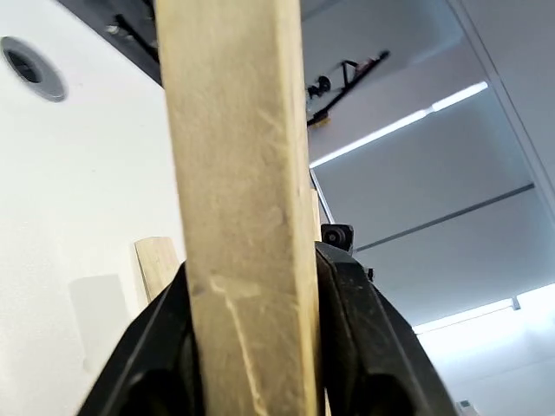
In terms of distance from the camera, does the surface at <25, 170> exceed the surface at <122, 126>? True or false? false
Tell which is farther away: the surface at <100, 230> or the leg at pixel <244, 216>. the surface at <100, 230>
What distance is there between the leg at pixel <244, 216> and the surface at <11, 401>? roughly 19.2 centimetres
